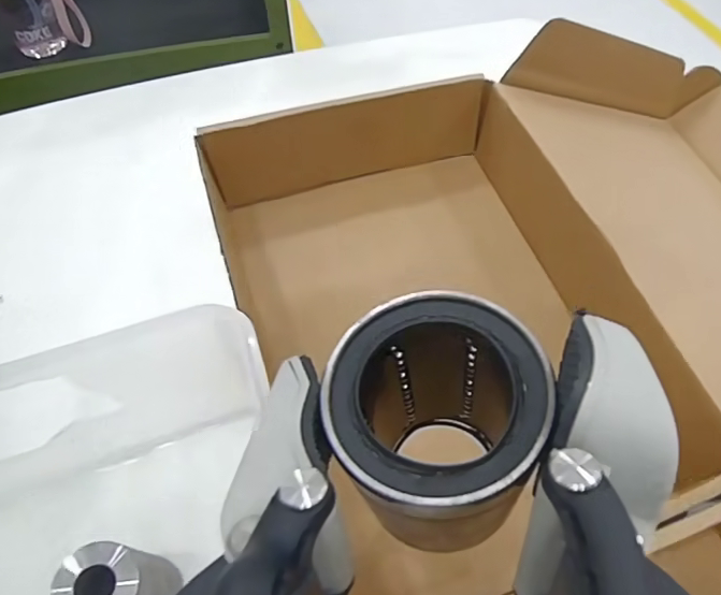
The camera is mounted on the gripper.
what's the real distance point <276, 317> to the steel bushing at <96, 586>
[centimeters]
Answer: roughly 17.8 cm
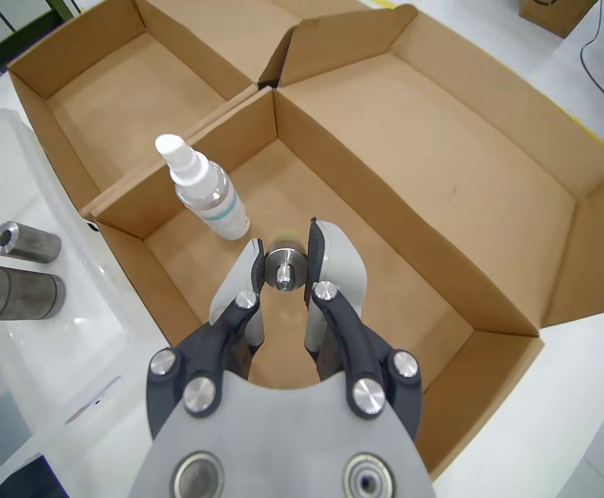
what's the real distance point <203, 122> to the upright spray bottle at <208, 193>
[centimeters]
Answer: roughly 10.5 cm
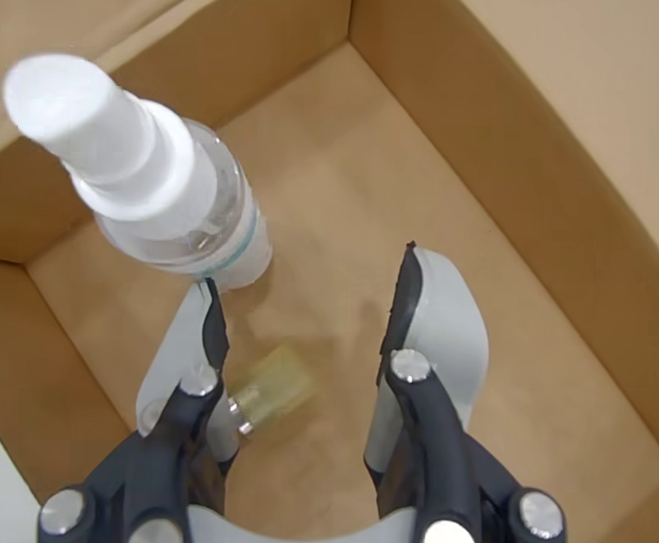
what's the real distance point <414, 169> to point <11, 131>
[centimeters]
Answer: roughly 16.7 cm
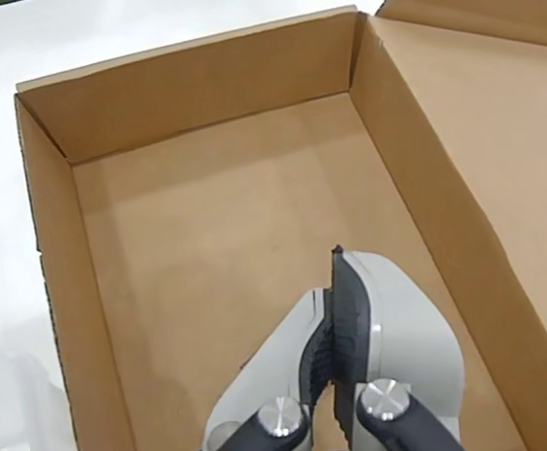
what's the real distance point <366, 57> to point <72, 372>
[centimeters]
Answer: roughly 25.2 cm
